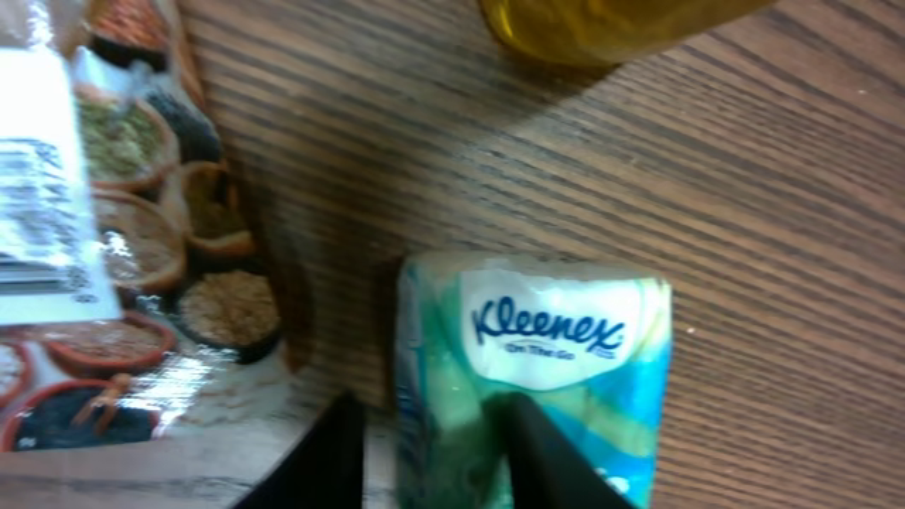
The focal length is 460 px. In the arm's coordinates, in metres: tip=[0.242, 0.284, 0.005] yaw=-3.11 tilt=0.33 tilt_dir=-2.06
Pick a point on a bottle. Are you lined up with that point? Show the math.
Bottle: at (573, 33)
Where the gripper would land: (447, 420)
Error right in the image ≈ 0.021 m
Error up in the image ≈ 0.076 m
Image right, in the arm's axes = (cos(yaw), sin(yaw)) = (cos(-3.11), sin(-3.11)) = (-1.000, -0.032)
Image up, in the arm's axes = (-sin(yaw), cos(yaw)) = (0.032, -1.000)
Move = error right × image right + error up × image up = 0.021 × (-1.000, -0.032) + 0.076 × (0.032, -1.000) = (-0.019, -0.077) m
Goal = tip + move = (0.242, 0.284) + (-0.019, -0.077) = (0.223, 0.207) m
Length of the move = √((-0.019)² + (-0.077)²) = 0.079 m
Lined up (within 0.02 m)? 0.079 ≥ 0.02, so no
